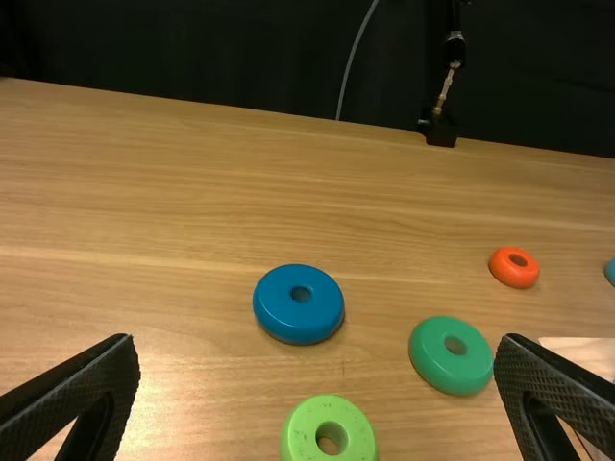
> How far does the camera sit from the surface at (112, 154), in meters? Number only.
0.415
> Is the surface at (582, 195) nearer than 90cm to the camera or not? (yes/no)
yes
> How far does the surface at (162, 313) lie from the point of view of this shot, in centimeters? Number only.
26.3
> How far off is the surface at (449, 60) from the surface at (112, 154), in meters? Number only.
0.484
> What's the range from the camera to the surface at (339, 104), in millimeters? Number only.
690
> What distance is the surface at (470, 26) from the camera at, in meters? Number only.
0.634
